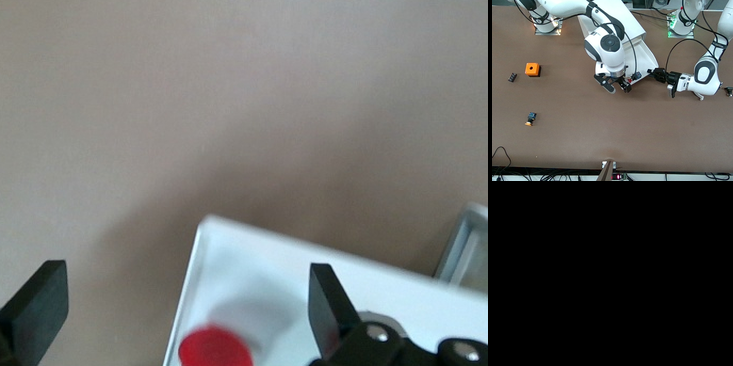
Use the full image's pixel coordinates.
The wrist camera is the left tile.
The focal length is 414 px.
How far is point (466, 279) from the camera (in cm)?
31.8
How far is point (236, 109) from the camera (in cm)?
35.5
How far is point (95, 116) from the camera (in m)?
0.38
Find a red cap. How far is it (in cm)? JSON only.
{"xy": [216, 353], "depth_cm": 20.2}
